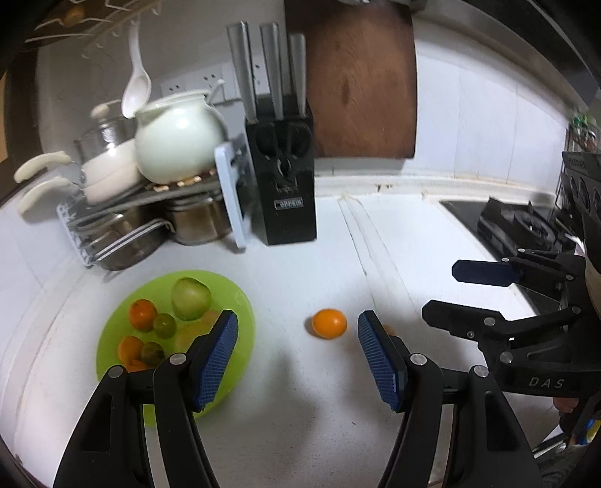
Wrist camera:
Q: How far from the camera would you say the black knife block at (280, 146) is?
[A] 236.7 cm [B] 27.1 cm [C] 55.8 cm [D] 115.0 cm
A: B
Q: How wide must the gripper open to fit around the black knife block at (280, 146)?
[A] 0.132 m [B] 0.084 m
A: B
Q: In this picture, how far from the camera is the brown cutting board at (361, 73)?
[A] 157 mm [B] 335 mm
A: B
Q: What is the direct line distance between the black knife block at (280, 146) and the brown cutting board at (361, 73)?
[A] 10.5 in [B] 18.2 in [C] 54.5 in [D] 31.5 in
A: A
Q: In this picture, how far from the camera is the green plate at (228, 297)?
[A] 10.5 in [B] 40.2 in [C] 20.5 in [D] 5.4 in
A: A
